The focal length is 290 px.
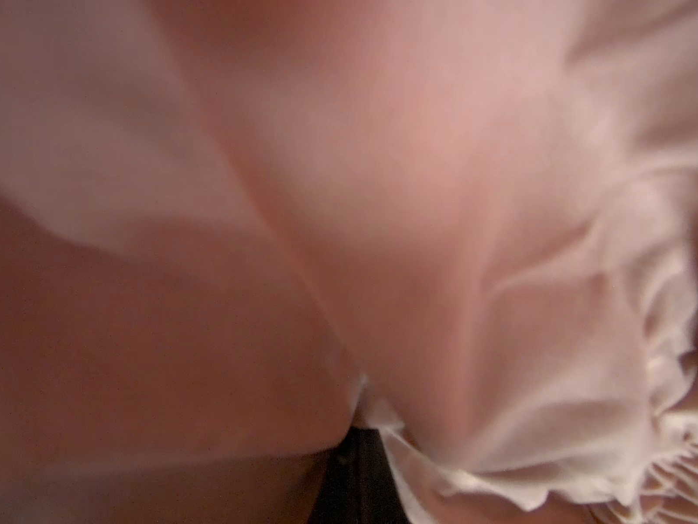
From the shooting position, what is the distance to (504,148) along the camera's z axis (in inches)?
2.42

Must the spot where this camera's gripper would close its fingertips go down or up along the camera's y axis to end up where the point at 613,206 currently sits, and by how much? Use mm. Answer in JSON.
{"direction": "up", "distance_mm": 63}

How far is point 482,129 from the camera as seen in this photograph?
5.9 cm

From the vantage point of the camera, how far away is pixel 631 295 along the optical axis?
0.077 meters

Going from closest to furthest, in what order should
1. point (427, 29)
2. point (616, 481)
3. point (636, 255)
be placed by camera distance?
point (427, 29)
point (636, 255)
point (616, 481)

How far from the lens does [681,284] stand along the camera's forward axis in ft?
0.259

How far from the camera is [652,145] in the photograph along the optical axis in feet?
0.214

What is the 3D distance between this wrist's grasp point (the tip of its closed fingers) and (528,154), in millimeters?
87

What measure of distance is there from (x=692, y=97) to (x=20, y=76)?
0.466 ft

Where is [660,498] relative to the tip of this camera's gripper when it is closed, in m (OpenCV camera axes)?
(0.115, 0.032, 0.013)

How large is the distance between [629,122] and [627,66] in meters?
0.011

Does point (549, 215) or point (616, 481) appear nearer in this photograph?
point (549, 215)

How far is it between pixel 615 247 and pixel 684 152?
24mm

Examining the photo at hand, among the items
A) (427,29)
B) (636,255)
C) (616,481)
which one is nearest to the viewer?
(427,29)

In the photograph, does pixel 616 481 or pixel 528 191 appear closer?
pixel 528 191

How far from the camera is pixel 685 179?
0.069 metres

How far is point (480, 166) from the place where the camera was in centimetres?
6.2

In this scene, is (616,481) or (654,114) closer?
(654,114)

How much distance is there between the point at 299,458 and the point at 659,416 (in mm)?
117

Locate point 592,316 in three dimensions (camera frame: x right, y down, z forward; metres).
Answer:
(0.064, 0.013, 0.076)

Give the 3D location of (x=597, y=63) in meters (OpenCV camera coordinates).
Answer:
(0.051, -0.038, 0.059)

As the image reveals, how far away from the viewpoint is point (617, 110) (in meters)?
0.062

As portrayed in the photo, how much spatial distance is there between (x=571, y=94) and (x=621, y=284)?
1.91 inches

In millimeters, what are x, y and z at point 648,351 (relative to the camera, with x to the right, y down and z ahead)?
(90, 25, 86)

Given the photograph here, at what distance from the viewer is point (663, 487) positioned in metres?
0.105

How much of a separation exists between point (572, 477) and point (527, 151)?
0.331ft
